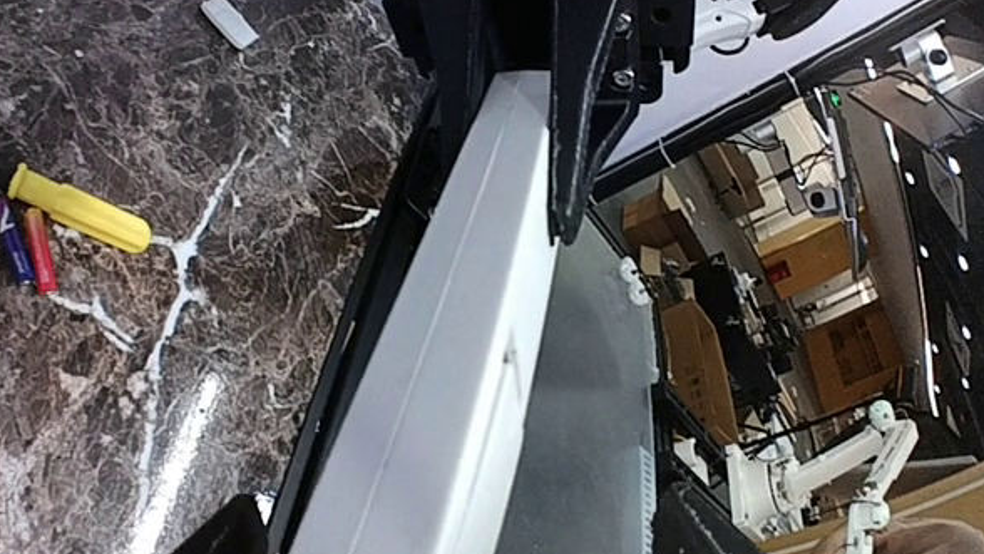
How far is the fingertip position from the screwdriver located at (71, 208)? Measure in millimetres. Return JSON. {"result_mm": 249}
